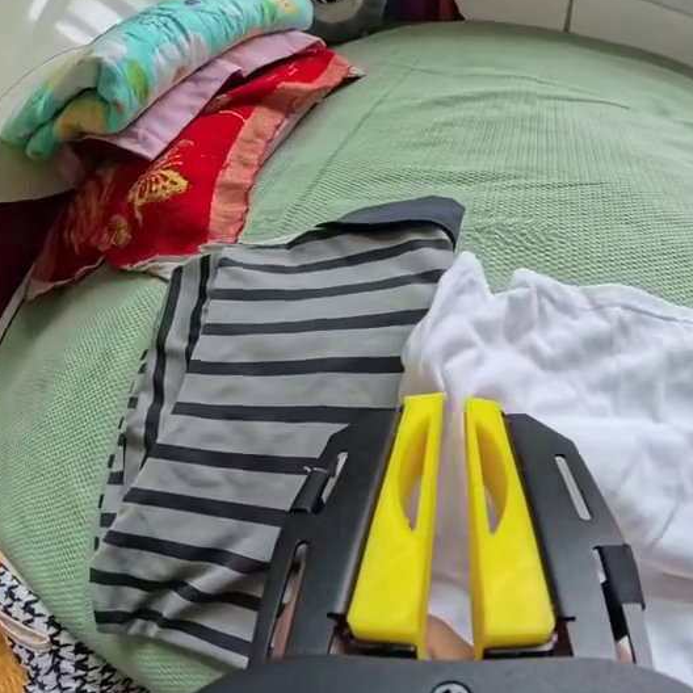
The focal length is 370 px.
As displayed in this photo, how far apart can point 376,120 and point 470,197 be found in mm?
301

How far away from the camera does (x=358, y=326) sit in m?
0.274

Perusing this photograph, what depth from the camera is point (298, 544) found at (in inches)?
3.00

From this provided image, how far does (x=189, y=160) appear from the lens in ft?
1.592

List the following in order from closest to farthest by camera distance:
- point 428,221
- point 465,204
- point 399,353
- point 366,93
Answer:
point 399,353 < point 428,221 < point 465,204 < point 366,93

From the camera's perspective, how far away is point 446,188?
0.413 meters

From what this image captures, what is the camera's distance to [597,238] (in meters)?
0.316

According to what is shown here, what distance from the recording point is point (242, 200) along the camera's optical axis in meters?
0.498

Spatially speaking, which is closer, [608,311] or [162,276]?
[608,311]

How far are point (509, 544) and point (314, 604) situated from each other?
43 millimetres

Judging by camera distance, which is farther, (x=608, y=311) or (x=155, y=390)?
(x=155, y=390)

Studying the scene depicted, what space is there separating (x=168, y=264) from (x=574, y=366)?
0.485 m

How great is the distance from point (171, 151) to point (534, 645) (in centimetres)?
63.3

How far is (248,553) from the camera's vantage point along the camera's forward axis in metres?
0.225

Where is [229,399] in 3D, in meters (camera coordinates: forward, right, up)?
(0.285, -0.092, -0.038)

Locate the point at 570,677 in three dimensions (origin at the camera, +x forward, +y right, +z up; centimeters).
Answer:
(3.3, 3.1, -4.9)

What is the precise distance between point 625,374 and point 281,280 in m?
0.303

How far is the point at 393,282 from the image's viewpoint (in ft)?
0.935

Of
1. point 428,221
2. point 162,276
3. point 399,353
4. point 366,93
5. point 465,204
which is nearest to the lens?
point 399,353

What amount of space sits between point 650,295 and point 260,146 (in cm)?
55.4

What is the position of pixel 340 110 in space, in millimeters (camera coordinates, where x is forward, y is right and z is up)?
(636, -37, 438)

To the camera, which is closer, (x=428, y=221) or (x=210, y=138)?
(x=428, y=221)

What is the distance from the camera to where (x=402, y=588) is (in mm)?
61
